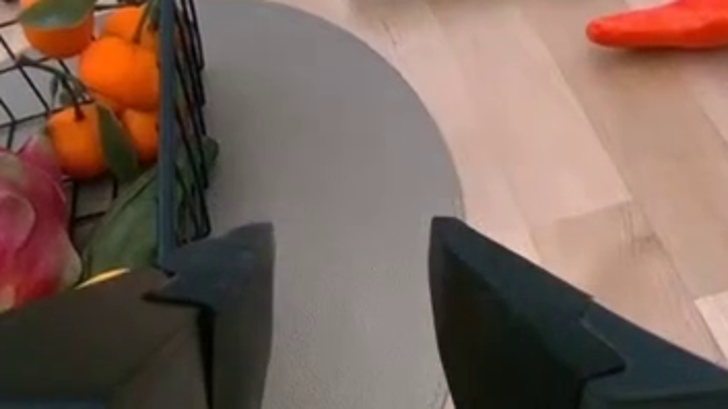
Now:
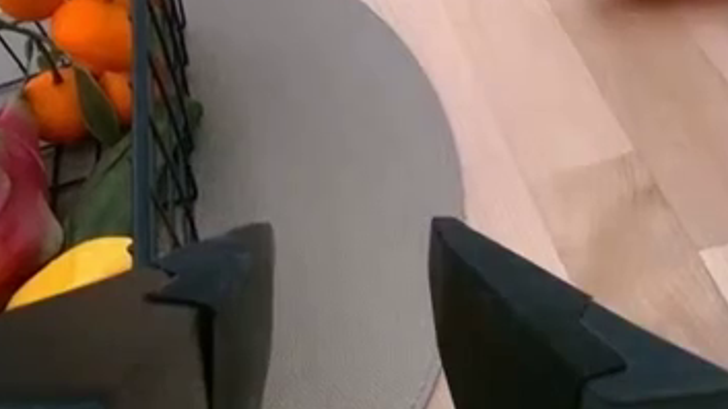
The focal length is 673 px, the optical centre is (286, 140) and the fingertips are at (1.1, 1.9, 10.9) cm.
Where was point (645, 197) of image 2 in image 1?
[643, 245]
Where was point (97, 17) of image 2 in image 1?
[124, 58]
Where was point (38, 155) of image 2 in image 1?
[60, 189]
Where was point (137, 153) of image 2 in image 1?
[162, 192]
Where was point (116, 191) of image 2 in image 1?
[133, 225]
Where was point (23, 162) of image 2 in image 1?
[47, 194]
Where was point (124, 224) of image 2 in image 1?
[141, 257]
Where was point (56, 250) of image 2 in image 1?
[75, 280]
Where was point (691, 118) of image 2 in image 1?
[688, 170]
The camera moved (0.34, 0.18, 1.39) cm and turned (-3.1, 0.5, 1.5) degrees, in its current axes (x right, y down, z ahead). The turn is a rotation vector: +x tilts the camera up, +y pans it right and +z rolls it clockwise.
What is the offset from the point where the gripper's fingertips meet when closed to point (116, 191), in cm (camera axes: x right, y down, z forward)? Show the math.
Same point in image 1: (133, 225)
Lens distortion: small, but there's too little parallax to triangulate reliably
Estimated depth ≈ 29.5 cm
Right of the camera = (x - centre x) · depth / focal length = (116 - 286) · 29.5 / 673 = -7.5 cm
Down from the camera = (y - centre y) · depth / focal length = (191 - 140) · 29.5 / 673 = 2.2 cm
Offset = (right, down, depth) - fingertips = (-7.5, 2.2, 29.5) - (1.1, 1.9, 10.9) = (-8.6, 0.3, 18.6) cm
Would closing now pinch that exact spot? no
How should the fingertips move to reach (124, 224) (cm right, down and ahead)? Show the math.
Same point in image 1: (141, 257)
Lens distortion: small
Corrected for the turn = (141, 257) rotated by (3.1, -0.5, -1.5) degrees = (139, 224)
Shift in x = 139 - 124 = 15 px
Pixels from centre = 139 - 286 = -147 px
Depth = (focal length · move right - pixels from centre · move ahead) / shift = (673 · 0.34 - (-147) · 1.39) / 15 = (228.82 - (-204.33)) / 15 = 433.15 / 15 = 28.9 cm
Right of the camera = (x - centre x) · depth / focal length = (124 - 286) · 28.9 / 673 = -7.0 cm
Down from the camera = (y - centre y) · depth / focal length = (224 - 140) · 28.9 / 673 = 3.6 cm
Offset = (right, down, depth) - fingertips = (-7.0, 3.6, 28.9) - (1.1, 1.9, 10.9) = (-8.1, 1.7, 18.0) cm
Would closing now pinch that exact spot? no
